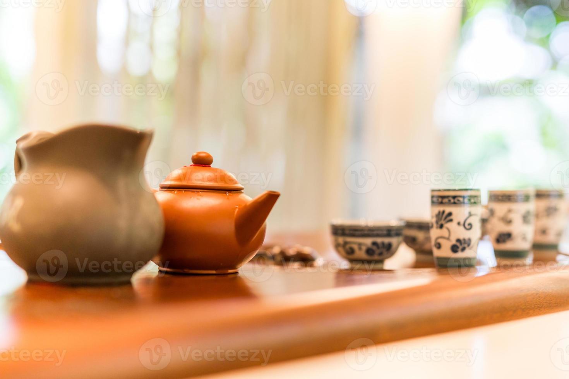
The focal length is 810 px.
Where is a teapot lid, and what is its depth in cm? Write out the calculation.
Location: (201, 176)
Opposite edges: (168, 175), (237, 180)
Span in pixels = sqrt((237 - 168)^2 + (180 - 175)^2) = 69 px
Real span: about 4.8 cm
Distance = focal length * real span / span in pixels = 810 * 4.8 / 69 = 56.3 cm
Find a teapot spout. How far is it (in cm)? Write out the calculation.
Location: (254, 216)
Opposite edges: (237, 240), (272, 191)
Span in pixels = sqrt((272 - 237)^2 + (240 - 191)^2) = 60 px
Real span: about 4.1 cm
Distance = focal length * real span / span in pixels = 810 * 4.1 / 60 = 55.3 cm
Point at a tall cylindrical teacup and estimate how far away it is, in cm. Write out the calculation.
Location: (455, 226)
Opposite edges: (455, 266), (456, 189)
Span in pixels = sqrt((456 - 455)^2 + (266 - 189)^2) = 77 px
Real span: about 6.0 cm
Distance = focal length * real span / span in pixels = 810 * 6.0 / 77 = 63.1 cm
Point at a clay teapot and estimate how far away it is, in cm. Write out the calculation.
Location: (209, 220)
Opposite edges: (203, 152), (213, 273)
Span in pixels = sqrt((213 - 203)^2 + (273 - 152)^2) = 121 px
Real span: about 8.2 cm
Distance = focal length * real span / span in pixels = 810 * 8.2 / 121 = 54.9 cm
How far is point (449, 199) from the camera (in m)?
0.636
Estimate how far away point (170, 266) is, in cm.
55.2
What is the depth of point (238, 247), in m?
0.543
